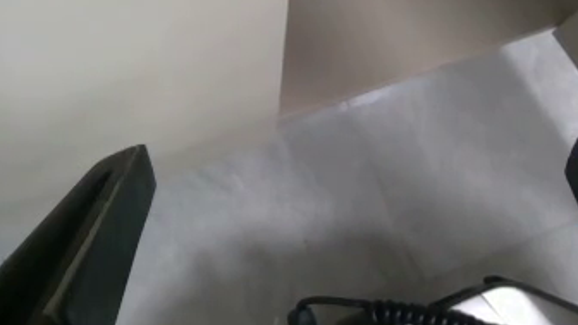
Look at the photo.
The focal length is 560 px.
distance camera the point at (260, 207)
Looks like 717 millimetres.

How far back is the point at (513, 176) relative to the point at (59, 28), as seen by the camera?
It's 469 millimetres farther away.

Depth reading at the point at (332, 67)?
That's 653 millimetres.

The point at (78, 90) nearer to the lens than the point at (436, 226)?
yes

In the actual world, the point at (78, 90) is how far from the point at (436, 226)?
They're about 511 millimetres apart.

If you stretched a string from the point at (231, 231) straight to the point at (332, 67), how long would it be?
Somewhere around 237 millimetres.

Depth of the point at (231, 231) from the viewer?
That's 708 millimetres.

